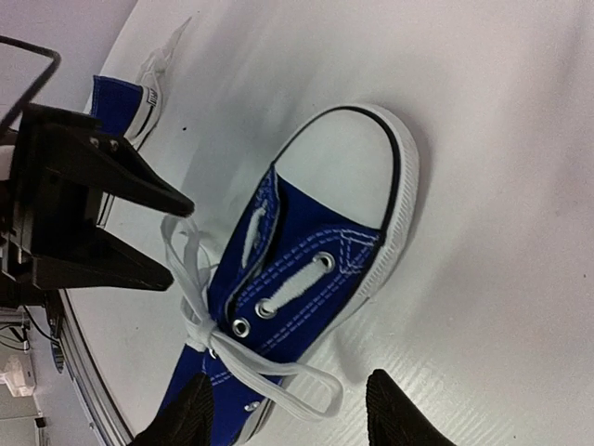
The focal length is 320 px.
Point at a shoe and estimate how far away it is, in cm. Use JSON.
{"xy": [316, 243], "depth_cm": 13.5}
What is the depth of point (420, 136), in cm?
16.0
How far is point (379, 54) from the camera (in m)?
0.179
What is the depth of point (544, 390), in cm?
10.6
